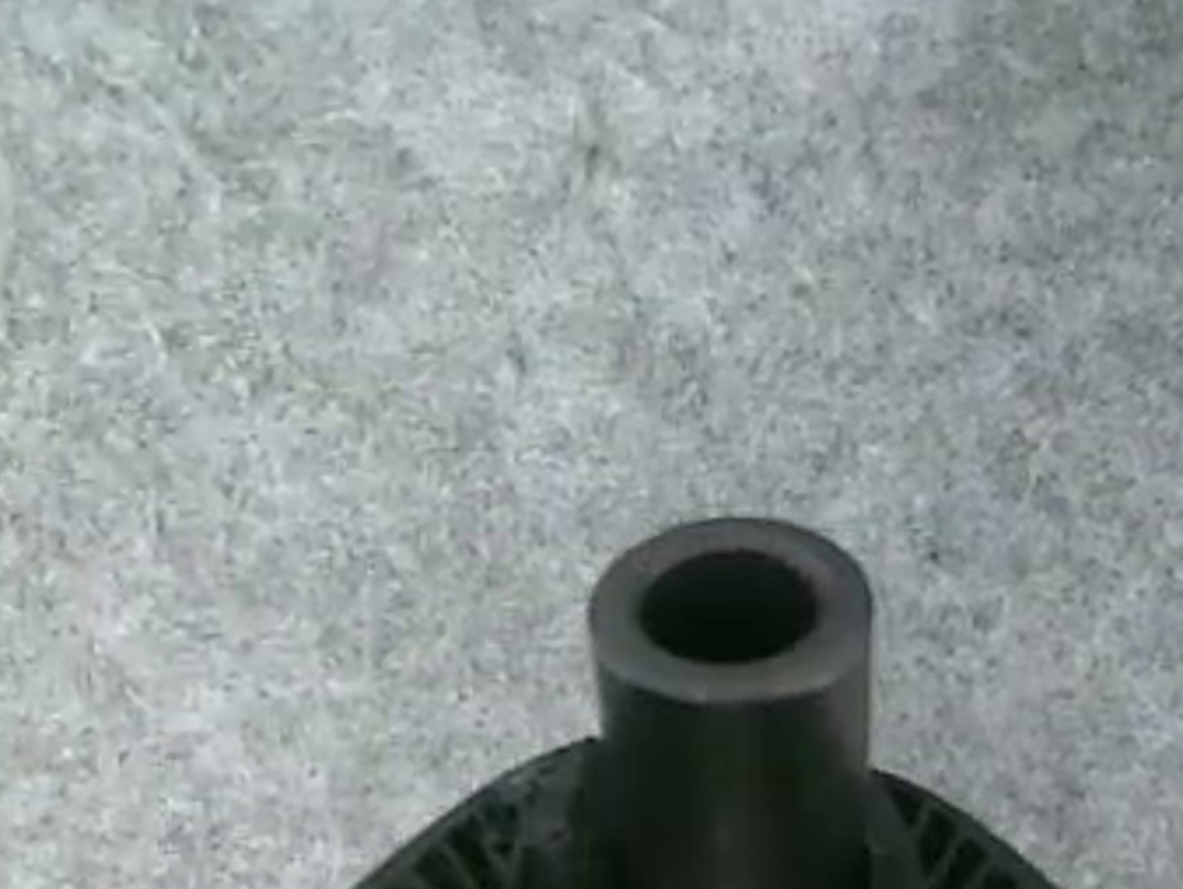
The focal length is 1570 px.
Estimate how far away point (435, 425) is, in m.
0.251
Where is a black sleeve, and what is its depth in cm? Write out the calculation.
Pixel: (729, 761)
Edges: (610, 778), (873, 778)
Size in the image = 873 - 610 = 263 px
Physical size ≈ 2.0 cm
Depth = focal length × physical size / size in the image = 1570 × 2.0 / 263 = 11.9 cm
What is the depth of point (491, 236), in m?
0.247
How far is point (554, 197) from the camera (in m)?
0.247
